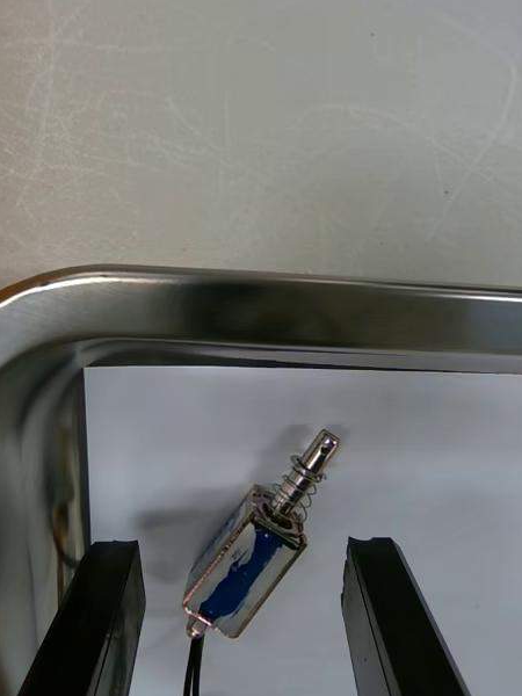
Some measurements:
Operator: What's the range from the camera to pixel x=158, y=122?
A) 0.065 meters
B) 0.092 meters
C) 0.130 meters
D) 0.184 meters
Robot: B) 0.092 meters
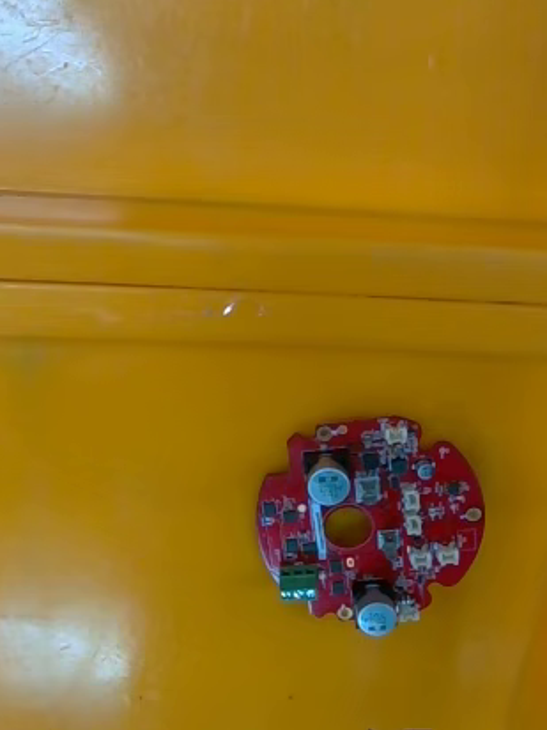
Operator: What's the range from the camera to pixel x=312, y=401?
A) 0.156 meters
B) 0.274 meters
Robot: B) 0.274 meters
